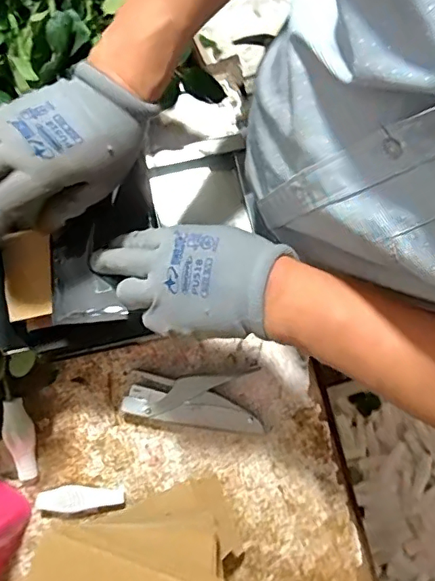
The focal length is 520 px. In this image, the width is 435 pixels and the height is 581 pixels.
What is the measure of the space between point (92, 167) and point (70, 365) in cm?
29.0

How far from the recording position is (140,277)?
0.406 metres

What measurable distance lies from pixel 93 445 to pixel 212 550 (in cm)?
18.4

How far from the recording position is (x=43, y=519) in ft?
1.853

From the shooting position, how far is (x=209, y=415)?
1.856 feet

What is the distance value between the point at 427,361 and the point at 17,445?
415 millimetres

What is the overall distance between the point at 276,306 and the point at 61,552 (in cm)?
28.2

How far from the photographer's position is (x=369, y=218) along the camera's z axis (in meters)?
0.311

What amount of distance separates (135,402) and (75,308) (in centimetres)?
16.3

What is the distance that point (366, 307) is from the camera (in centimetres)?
35.7

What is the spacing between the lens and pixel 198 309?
0.391m

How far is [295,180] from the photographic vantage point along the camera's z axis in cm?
36.2

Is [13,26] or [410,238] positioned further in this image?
[13,26]

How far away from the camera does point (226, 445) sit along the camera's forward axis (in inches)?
22.80

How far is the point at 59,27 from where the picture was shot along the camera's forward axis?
0.478m

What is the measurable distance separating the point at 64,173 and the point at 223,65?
385 mm

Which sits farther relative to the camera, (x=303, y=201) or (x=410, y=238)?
(x=303, y=201)

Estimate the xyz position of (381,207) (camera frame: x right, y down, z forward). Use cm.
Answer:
(9.5, -4.9, 30.5)

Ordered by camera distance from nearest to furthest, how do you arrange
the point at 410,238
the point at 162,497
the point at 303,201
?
1. the point at 410,238
2. the point at 303,201
3. the point at 162,497

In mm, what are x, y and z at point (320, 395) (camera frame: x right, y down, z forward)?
(114, 115, 590)

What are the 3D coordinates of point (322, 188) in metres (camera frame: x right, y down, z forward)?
(0.068, -0.068, 0.339)

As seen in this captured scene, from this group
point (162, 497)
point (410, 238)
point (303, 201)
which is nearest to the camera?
point (410, 238)
